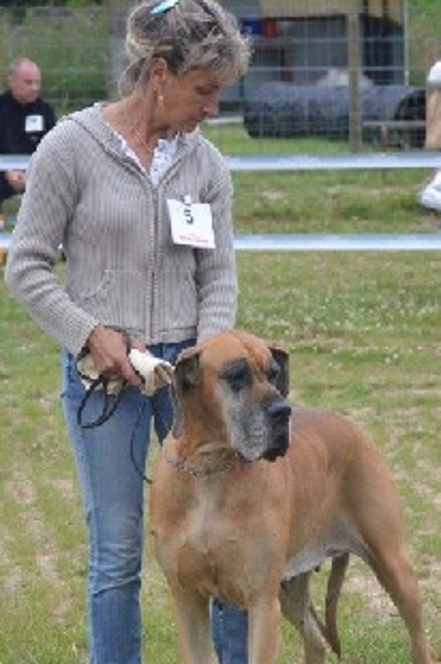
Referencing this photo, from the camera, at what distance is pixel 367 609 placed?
7380 mm

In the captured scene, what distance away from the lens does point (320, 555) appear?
19.1 feet

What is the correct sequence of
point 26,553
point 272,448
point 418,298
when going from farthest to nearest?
1. point 418,298
2. point 26,553
3. point 272,448

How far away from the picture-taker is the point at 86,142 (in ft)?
18.2

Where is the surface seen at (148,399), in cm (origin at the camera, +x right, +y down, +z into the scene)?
(-19, 18, 567)

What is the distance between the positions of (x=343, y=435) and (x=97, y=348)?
2.54ft

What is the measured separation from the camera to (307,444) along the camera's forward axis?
5.65m

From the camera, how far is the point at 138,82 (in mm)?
5496

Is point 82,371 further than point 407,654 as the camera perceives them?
No

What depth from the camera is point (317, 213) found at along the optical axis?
1989cm

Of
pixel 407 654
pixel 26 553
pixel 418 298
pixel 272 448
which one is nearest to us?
pixel 272 448

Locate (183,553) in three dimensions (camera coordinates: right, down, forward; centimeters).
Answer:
(-9, 55, 538)

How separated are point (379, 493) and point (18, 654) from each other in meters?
1.58

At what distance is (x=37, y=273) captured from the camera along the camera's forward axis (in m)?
5.57

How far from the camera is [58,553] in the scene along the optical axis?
27.0 feet

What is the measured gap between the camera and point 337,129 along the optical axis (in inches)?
936

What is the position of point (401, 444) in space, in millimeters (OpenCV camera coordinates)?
(840, 521, 10030)

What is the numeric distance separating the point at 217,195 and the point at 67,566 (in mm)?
2677

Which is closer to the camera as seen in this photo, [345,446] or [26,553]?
[345,446]

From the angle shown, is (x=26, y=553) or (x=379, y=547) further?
(x=26, y=553)

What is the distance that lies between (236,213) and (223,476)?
14588 mm

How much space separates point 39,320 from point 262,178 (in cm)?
1725

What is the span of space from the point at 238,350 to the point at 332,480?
71cm
